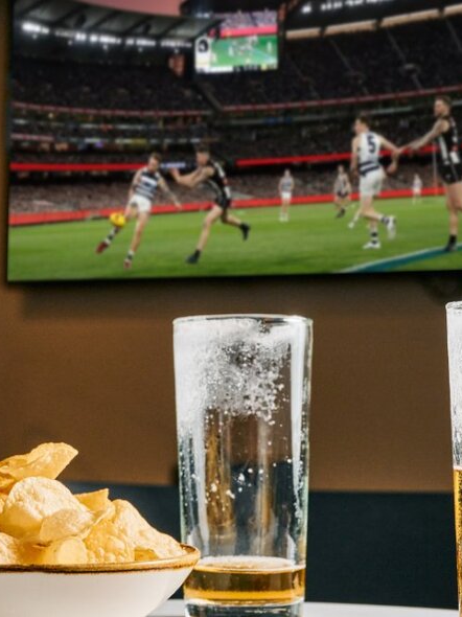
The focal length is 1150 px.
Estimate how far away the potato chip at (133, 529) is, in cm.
85.0
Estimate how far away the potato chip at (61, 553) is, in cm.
80.8
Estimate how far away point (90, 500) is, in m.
0.930
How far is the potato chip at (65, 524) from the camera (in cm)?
81.5
